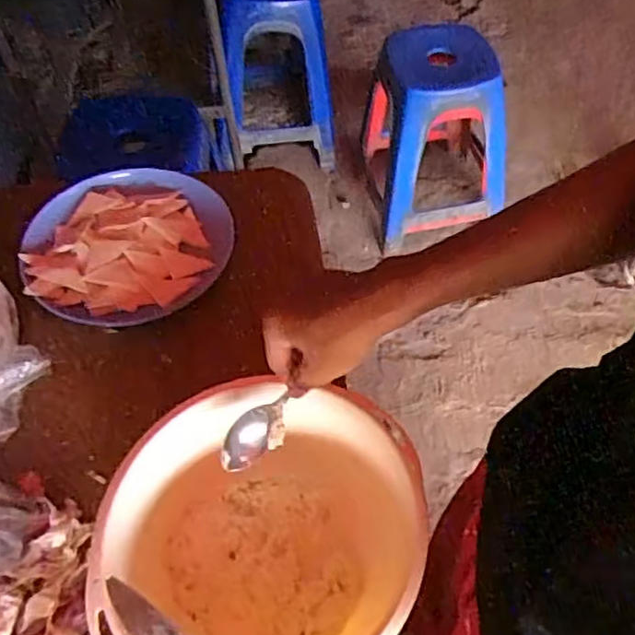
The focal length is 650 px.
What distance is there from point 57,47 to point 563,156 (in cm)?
148.7

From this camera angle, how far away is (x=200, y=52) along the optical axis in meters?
1.548

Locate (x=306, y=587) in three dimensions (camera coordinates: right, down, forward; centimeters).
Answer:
(-0.6, 22.7, 57.8)

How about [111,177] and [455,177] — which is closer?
[111,177]

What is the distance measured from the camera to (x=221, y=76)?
162.5cm

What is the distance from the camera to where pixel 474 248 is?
405mm

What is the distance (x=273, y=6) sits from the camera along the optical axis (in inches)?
59.86

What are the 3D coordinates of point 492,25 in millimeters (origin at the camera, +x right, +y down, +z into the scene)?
(652, -1091, 2288)

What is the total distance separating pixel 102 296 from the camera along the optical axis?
0.731 metres

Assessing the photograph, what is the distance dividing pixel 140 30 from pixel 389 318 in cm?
133.8

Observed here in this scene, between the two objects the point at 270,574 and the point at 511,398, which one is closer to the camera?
the point at 270,574

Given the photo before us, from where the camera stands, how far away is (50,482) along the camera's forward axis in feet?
2.120

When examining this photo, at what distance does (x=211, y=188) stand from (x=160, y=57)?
89.9 centimetres

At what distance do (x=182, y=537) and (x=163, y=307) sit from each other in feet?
0.806

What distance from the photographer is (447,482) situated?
54.15 inches

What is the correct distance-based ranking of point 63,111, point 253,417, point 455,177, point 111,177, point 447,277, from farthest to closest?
point 455,177 → point 63,111 → point 111,177 → point 253,417 → point 447,277

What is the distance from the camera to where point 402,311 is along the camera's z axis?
408 mm

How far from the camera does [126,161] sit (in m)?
1.758

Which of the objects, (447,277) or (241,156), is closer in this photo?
(447,277)

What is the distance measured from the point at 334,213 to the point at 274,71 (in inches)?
27.50

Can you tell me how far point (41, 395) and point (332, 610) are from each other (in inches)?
13.74

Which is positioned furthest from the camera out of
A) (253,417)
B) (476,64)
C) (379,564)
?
(476,64)

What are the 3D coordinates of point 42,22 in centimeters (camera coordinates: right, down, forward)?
(-58.3, -63.5, 143.0)
